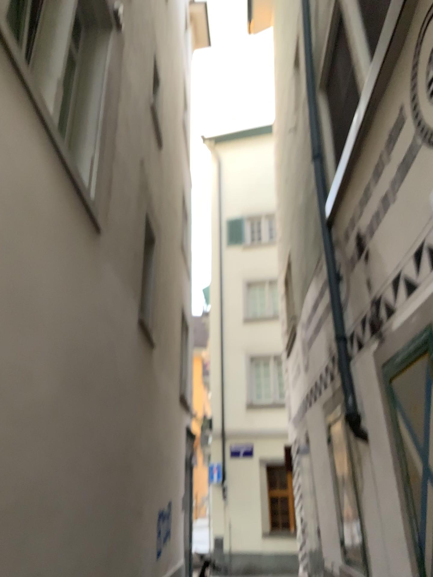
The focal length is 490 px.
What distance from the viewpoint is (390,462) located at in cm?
340

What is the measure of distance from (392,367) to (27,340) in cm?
224

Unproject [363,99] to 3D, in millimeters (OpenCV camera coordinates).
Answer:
(1009, -1302, 3379)

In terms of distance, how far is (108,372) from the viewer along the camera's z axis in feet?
13.0

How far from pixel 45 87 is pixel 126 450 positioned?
10.5 ft

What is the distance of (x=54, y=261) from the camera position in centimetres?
278

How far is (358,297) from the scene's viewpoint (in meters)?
3.93

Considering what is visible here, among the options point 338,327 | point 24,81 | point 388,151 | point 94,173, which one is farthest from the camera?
point 338,327

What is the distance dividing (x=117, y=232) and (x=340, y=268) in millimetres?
2056

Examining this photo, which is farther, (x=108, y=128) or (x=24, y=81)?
(x=108, y=128)

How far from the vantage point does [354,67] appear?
13.4ft

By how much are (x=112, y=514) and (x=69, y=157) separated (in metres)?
2.84

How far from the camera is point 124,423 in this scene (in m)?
4.50

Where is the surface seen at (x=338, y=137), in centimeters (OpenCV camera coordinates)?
(110, -137, 446)

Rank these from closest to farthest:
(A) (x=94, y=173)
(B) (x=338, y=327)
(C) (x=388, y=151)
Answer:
1. (C) (x=388, y=151)
2. (A) (x=94, y=173)
3. (B) (x=338, y=327)

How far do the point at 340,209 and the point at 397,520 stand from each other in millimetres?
2504

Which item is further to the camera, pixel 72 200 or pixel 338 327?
pixel 338 327

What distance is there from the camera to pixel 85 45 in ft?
14.0

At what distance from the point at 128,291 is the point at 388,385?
266cm

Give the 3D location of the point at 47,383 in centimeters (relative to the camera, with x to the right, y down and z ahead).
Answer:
(-92, 52, 263)

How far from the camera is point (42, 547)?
2512 mm

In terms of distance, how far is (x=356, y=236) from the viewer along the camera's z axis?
12.7ft

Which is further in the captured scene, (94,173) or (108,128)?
(108,128)
